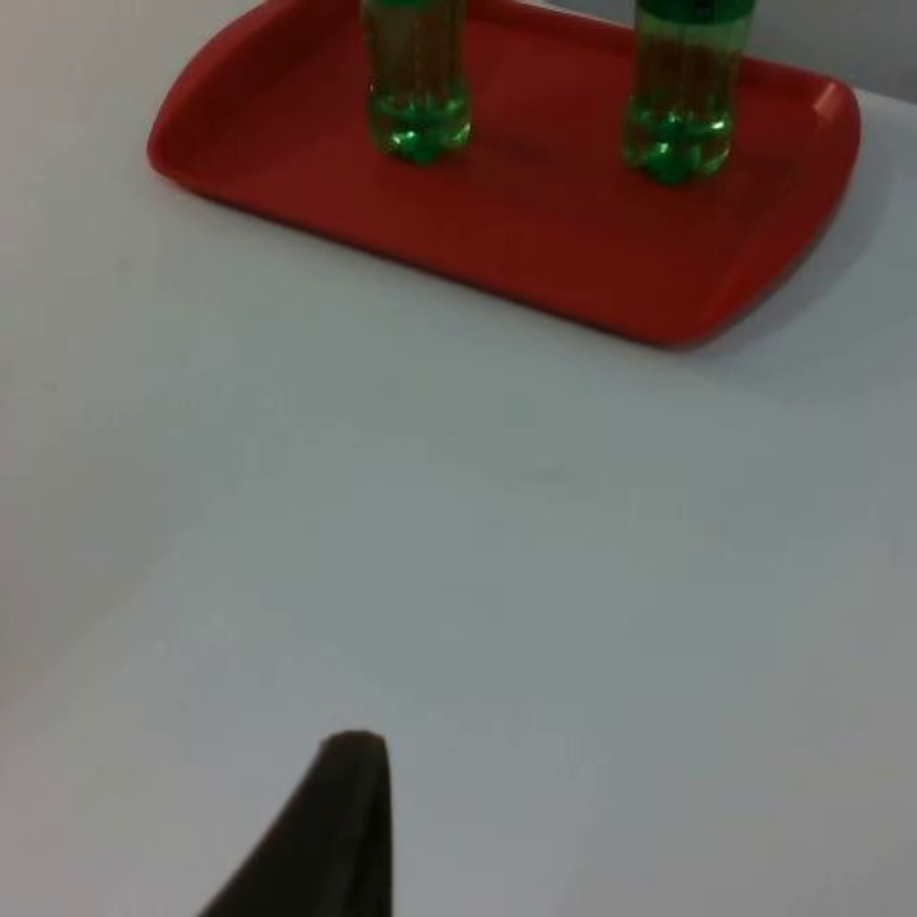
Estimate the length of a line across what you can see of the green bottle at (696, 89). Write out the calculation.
Physical size ≈ 5.1 cm
Edges: (635, 83), (732, 94)
Size in the image = sqrt((732 - 635)^2 + (94 - 83)^2) = 98 px
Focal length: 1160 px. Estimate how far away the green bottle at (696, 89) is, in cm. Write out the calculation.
Distance = focal length * physical size / size in the image = 1160 * 5.1 / 98 = 60.4 cm
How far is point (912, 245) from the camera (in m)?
0.611
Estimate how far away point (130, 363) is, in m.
0.575
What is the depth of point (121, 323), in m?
0.595
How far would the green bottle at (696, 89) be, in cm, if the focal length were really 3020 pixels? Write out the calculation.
Distance = focal length * physical size / size in the image = 3020 * 5.1 / 98 = 157.2 cm
